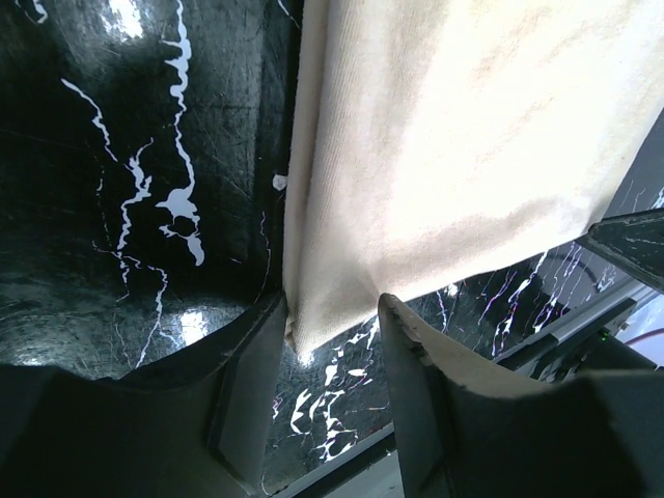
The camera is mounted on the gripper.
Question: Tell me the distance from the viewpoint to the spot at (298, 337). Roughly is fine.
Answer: Roughly 0.15 m.

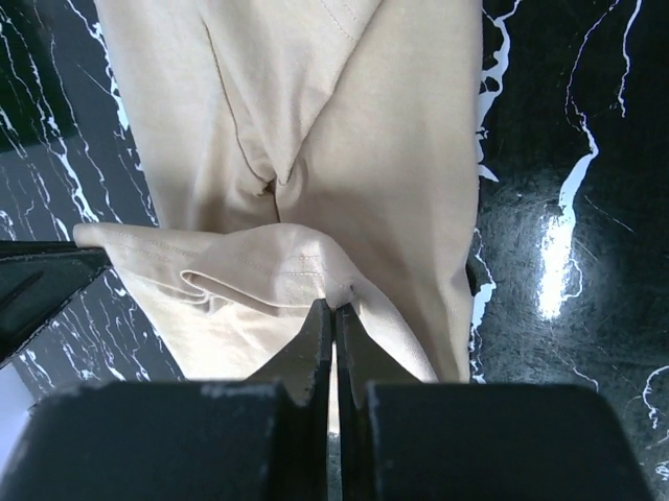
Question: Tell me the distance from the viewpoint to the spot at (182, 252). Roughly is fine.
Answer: Roughly 0.20 m.

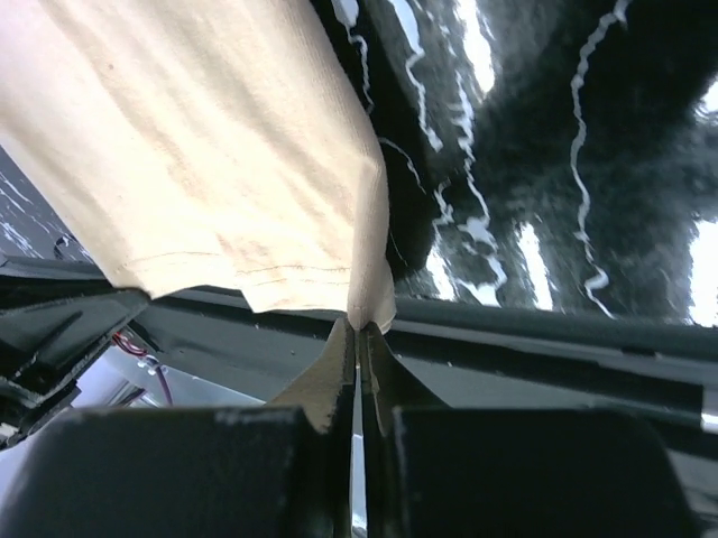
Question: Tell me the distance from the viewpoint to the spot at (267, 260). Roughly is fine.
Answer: Roughly 0.19 m.

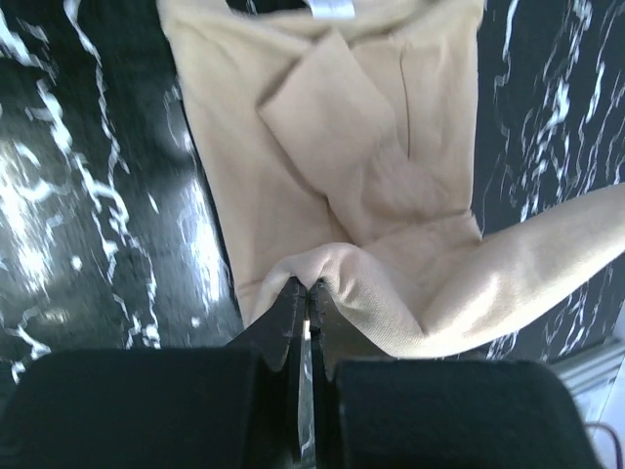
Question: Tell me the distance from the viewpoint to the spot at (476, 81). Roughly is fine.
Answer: Roughly 0.30 m.

